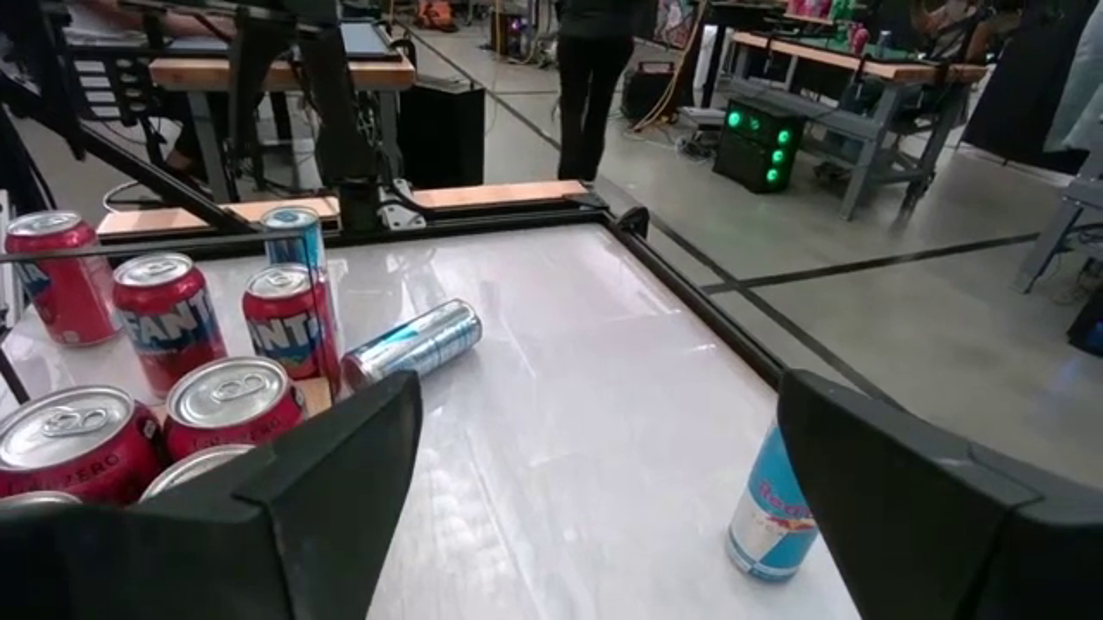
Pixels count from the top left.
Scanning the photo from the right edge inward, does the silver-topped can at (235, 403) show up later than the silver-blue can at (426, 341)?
Yes.
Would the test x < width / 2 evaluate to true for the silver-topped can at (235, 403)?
Yes.
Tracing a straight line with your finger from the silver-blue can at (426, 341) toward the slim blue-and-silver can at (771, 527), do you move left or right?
Right.
